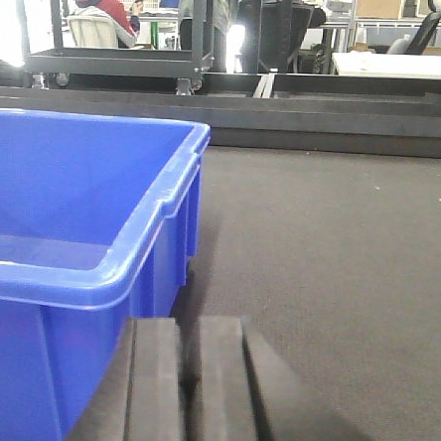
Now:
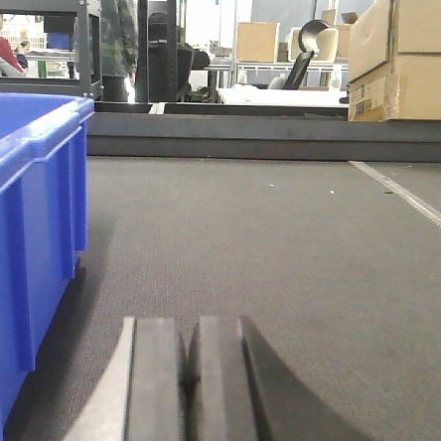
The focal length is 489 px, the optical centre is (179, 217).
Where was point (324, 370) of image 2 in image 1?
[403, 402]
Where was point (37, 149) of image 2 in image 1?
[167, 208]
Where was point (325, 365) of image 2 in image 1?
[405, 396]
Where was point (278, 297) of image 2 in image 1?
[369, 320]
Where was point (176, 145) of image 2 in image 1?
[282, 138]
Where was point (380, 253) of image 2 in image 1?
out of view
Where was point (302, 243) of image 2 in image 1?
[401, 261]
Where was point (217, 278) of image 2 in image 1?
[312, 294]
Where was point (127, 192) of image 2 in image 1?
[233, 189]
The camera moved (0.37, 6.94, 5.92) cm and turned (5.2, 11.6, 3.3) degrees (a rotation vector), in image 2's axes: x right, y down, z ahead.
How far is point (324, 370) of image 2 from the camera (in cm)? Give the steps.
In image 1: (403, 402)
Lens distortion: small
Without the rotation = (403, 402) rotated by (-5.2, -11.6, -3.3) degrees = (309, 429)
Disparity in y = 429 - 370 = 59 px
Pixels from centre = 429 - 217 = 212 px
Depth = (focal length * move down - pixels from centre * move ahead) / disparity = (489 * 6.94 - 212 * 5.92) / 59 = (3393.66 - 1255.04) / 59 = 2138.62 / 59 = 36.2 cm
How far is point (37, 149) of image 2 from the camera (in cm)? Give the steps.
In image 1: (167, 208)
Lens distortion: small
Without the rotation = (167, 208) rotated by (-5.2, -11.6, -3.3) degrees = (67, 257)
Disparity in y = 257 - 149 = 108 px
Pixels from centre = 257 - 217 = 40 px
Depth = (focal length * move down - pixels from centre * move ahead) / disparity = (489 * 6.94 - 40 * 5.92) / 108 = (3393.66 - 236.8) / 108 = 3156.86 / 108 = 29.2 cm
